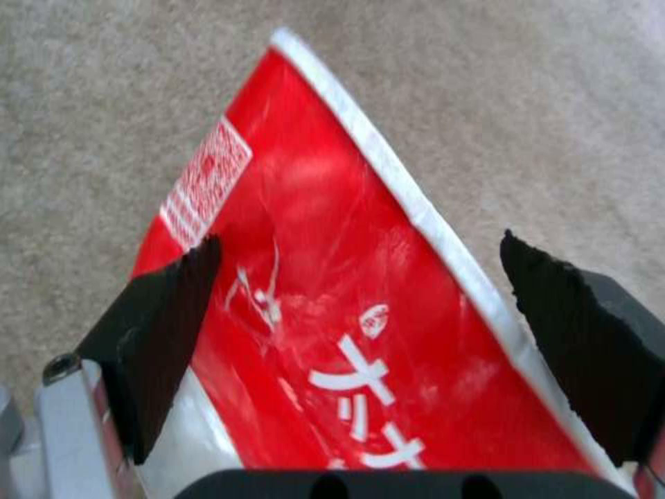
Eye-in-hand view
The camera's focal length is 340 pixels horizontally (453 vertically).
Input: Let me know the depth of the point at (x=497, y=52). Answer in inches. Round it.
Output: About 13in.
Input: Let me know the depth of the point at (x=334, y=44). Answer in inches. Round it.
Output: About 10in.
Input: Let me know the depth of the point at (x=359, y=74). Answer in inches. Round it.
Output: About 10in.
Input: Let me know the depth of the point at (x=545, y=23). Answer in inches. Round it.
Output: About 16in.
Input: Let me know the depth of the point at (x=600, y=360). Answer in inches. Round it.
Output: About 3in.
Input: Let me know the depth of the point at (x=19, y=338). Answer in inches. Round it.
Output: About 5in.
